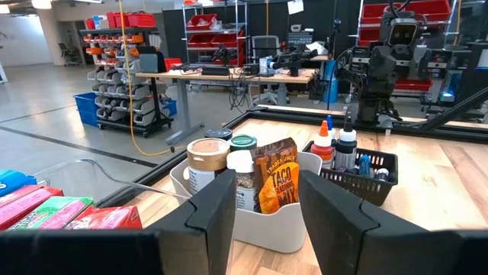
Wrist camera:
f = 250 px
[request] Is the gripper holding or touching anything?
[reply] The gripper doesn't appear to be holding anything.
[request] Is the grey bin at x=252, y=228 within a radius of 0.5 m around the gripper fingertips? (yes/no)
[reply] yes
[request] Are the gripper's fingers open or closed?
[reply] The gripper is open, with a gap between its two dark fingers.
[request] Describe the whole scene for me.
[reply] A wooden work surface holds a white bin packed with jars and a brown and orange bag, next to a black basket with bottles in it. Colourful boxes sit in a clear container at the lower left. Behind the table is a workshop-like room with a grey floor, desks, racks of bins and shelves with red containers.
